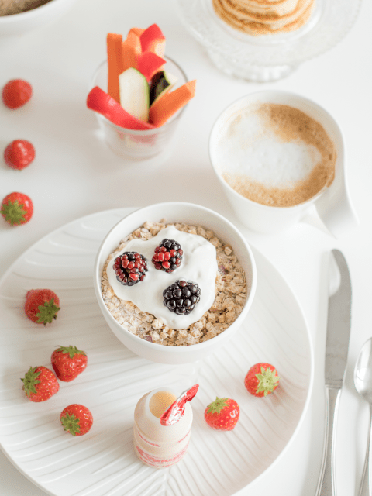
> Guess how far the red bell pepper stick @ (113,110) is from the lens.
Its depth is about 57.1 cm.
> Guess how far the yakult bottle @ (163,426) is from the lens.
Its depth is about 48.8 cm.
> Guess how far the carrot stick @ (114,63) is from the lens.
Its depth is about 59.1 cm.
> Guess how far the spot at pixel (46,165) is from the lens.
Its depth is about 62.8 cm.
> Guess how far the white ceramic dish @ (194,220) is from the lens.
Its depth is about 55.9 cm.
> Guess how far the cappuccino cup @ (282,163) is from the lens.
Its depth is about 60.1 cm.
